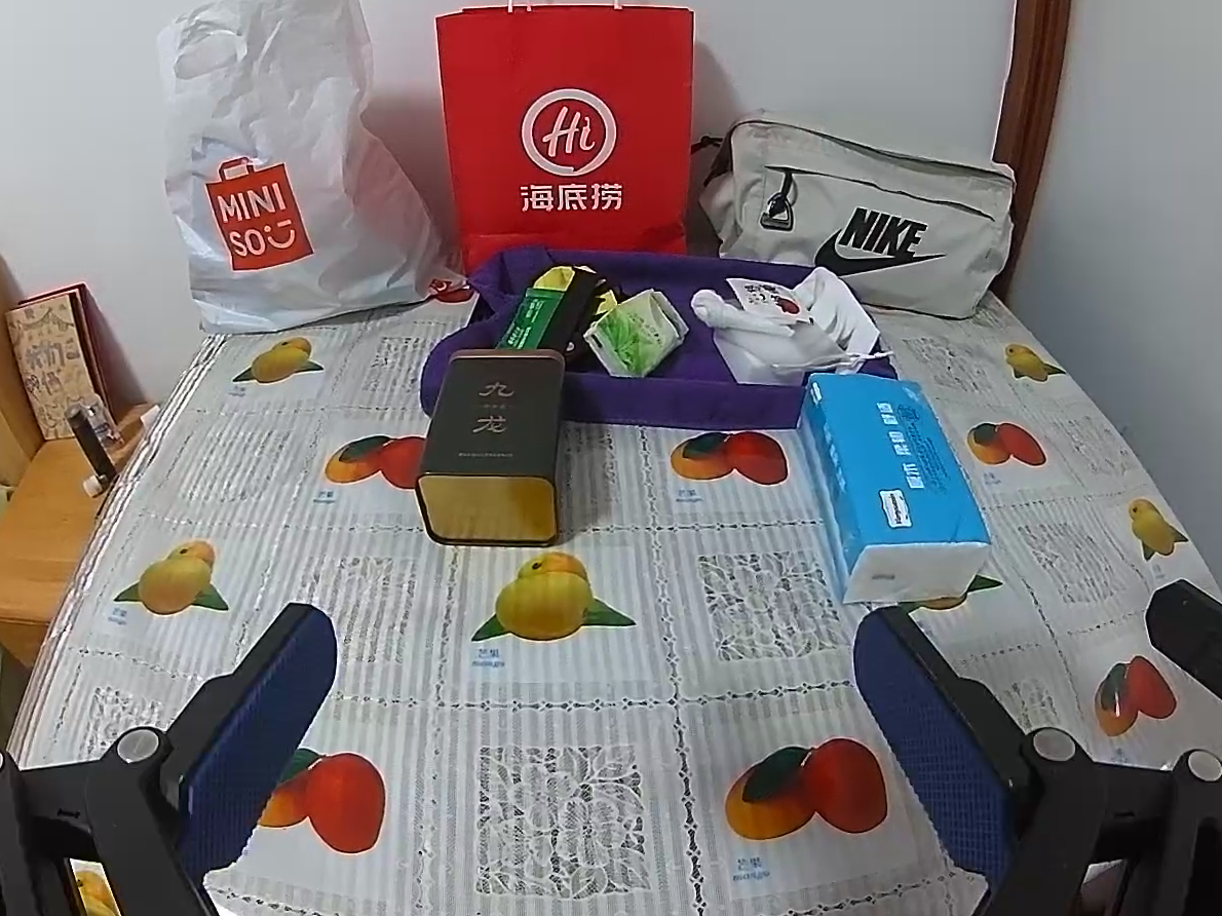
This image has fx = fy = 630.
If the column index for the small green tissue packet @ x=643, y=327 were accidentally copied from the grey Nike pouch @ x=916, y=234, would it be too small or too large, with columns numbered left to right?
Too large
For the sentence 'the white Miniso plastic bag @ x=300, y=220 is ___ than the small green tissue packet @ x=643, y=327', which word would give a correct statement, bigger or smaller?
Bigger
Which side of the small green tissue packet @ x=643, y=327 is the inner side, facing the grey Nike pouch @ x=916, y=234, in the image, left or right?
Right
